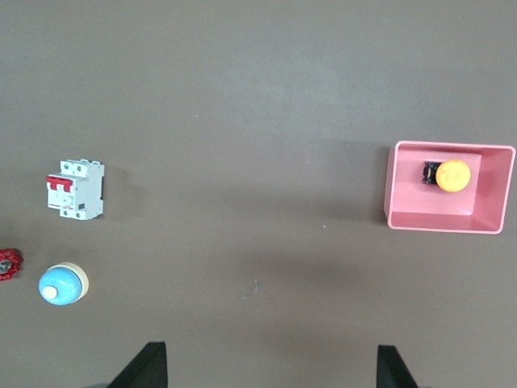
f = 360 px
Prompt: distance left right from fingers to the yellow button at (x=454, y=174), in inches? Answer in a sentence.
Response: Lining my fingers up with the yellow button at (x=454, y=174) takes a sideways move of 7.8 inches to the right.

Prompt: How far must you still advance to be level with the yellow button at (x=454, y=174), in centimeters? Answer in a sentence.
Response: Along the gripper's pointing direction, the yellow button at (x=454, y=174) lies ahead of the fingertips by 26.9 centimeters.

